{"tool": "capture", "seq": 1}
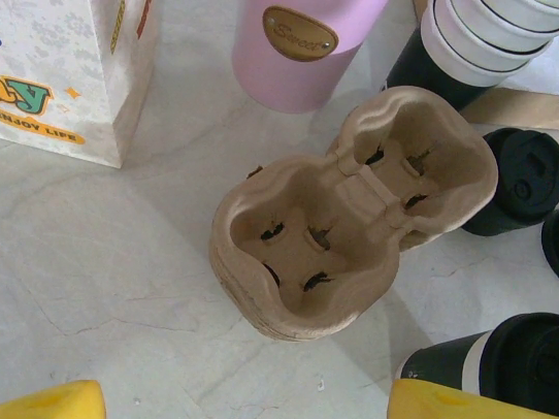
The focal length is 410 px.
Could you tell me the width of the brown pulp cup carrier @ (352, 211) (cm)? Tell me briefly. The brown pulp cup carrier @ (352, 211): about 9.6 cm.
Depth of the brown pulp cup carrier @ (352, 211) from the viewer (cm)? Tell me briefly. Approximately 26.5 cm.
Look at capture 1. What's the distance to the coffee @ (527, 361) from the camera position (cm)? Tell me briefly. Maybe 20.2 cm.
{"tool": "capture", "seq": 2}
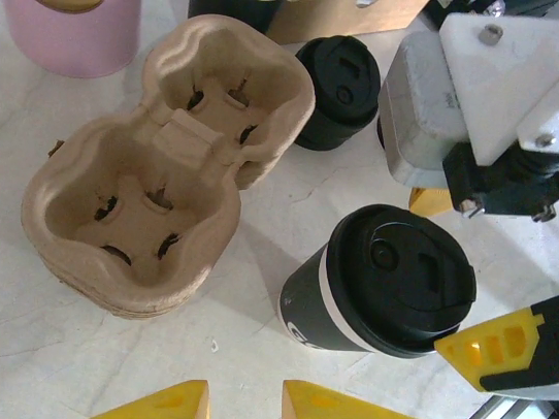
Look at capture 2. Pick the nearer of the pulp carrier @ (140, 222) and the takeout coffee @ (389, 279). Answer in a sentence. The takeout coffee is closest.
